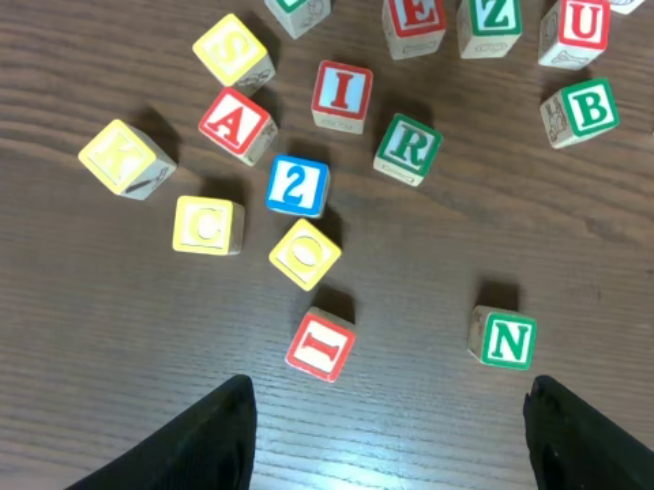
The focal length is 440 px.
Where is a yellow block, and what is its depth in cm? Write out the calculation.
Location: (228, 48)
Endpoints: (210, 28), (247, 70)
Size in the image = sqrt((247 - 210)^2 + (70 - 28)^2) = 56 px
True size: about 3.0 cm
Distance = focal length * true size / size in the image = 440 * 3.0 / 56 = 23.6 cm
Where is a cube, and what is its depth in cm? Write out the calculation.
Location: (121, 157)
Endpoints: (103, 184), (149, 138)
Size in the image = sqrt((149 - 103)^2 + (184 - 138)^2) = 65 px
True size: about 3.4 cm
Distance = focal length * true size / size in the image = 440 * 3.4 / 65 = 23.0 cm
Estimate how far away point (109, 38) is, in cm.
26.4
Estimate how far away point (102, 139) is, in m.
0.234
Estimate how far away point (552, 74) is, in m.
0.286
